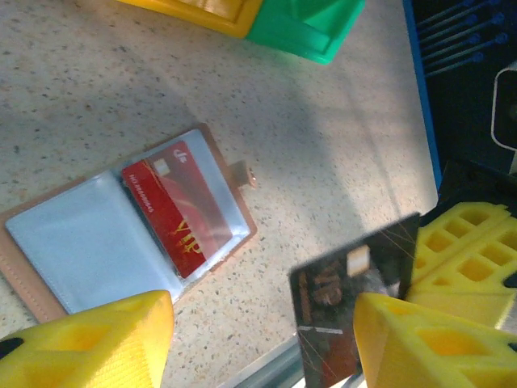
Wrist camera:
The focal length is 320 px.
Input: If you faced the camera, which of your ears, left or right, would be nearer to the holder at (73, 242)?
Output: right
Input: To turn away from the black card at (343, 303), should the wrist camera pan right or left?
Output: left
